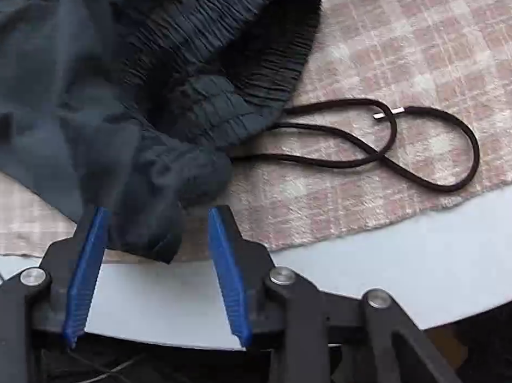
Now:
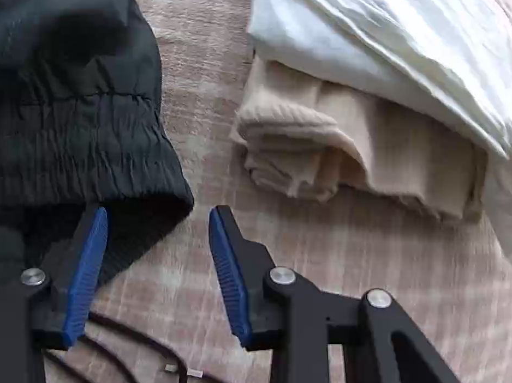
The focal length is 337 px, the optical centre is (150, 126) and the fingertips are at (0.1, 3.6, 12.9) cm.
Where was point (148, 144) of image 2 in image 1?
out of view
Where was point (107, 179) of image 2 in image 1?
out of view
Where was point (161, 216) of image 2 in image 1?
[306, 14]
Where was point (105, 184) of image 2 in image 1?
[253, 2]
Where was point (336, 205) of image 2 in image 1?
out of view
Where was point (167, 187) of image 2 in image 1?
out of view
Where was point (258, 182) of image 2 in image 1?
out of view
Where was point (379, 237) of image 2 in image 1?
out of view
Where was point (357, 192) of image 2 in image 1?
out of view
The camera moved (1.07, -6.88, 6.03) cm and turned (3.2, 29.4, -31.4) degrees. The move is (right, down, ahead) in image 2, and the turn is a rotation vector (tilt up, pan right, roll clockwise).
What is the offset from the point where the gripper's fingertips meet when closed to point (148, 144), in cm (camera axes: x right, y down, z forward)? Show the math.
Same point in image 1: out of view, so can't triangulate
Depth ≈ 15.3 cm
Right of the camera = (x − centre x) × depth ÷ focal length = (148 − 150) × 15.3 ÷ 337 = -0.1 cm
Down from the camera = (y − centre y) × depth ÷ focal length = (144 − 126) × 15.3 ÷ 337 = 0.8 cm
Offset = (right, down, depth) − fingertips = (-0.1, 0.8, 15.3) − (0.1, 3.6, 12.9) = (-0.2, -2.8, 2.4) cm
Between the fingers? no
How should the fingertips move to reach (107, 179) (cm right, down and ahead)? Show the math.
Same point in image 1: out of view, so can't triangulate
Depth ≈ 14.5 cm
Right of the camera = (x − centre x) × depth ÷ focal length = (107 − 150) × 14.5 ÷ 337 = -1.9 cm
Down from the camera = (y − centre y) × depth ÷ focal length = (179 − 126) × 14.5 ÷ 337 = 2.3 cm
Offset = (right, down, depth) − fingertips = (-1.9, 2.3, 14.5) − (0.1, 3.6, 12.9) = (-2.0, -1.3, 1.6) cm
Between the fingers? no
